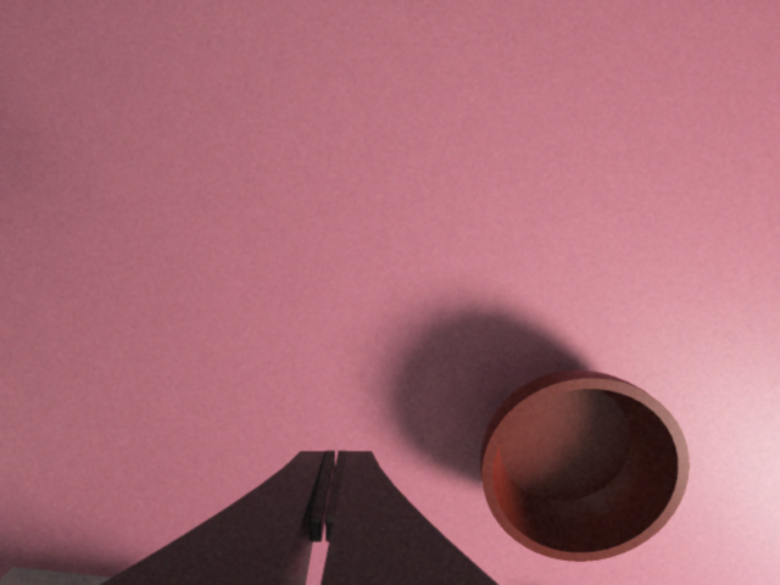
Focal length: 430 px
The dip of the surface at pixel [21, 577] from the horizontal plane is 90 degrees.
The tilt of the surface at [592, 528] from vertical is 15 degrees.
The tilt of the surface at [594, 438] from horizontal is 0 degrees.
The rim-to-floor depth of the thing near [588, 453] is 2 cm.
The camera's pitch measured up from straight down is 11 degrees.
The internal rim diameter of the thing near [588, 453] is 7 cm.
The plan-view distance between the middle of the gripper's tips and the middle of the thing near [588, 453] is 9 cm.
